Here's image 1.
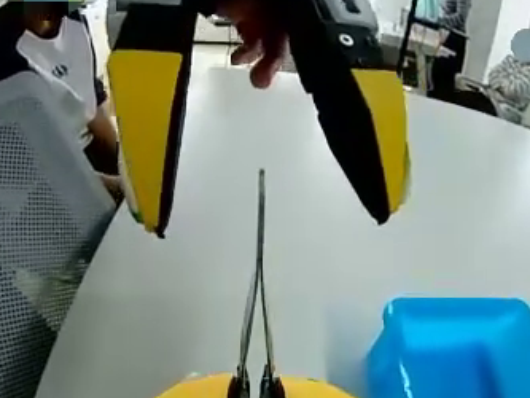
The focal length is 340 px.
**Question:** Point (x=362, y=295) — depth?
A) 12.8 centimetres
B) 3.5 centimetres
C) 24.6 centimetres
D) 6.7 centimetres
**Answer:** C)

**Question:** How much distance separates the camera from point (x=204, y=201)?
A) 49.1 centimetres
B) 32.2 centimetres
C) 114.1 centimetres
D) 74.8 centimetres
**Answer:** B)

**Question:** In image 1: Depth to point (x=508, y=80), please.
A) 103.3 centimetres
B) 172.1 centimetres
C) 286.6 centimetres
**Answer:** B)

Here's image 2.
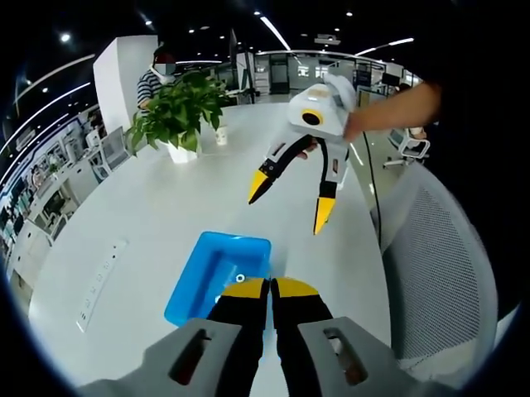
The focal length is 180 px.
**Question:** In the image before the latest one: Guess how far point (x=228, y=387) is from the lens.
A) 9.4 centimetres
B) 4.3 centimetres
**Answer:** A)

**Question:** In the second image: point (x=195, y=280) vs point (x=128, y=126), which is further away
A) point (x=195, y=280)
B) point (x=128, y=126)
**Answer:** B)

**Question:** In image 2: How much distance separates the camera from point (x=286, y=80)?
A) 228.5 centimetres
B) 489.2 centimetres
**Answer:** B)

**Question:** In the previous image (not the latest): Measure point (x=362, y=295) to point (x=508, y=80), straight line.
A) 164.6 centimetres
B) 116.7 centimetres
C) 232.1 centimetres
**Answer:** C)

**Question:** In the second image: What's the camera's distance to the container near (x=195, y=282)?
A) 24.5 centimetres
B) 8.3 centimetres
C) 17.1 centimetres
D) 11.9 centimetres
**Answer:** A)

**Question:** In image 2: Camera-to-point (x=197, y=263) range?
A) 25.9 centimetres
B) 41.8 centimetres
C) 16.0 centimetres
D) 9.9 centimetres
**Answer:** A)

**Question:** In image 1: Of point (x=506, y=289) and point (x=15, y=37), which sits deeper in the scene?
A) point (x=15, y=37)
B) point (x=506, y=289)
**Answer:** A)

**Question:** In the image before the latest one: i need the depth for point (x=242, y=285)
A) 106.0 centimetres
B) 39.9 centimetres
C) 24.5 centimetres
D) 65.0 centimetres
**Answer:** C)

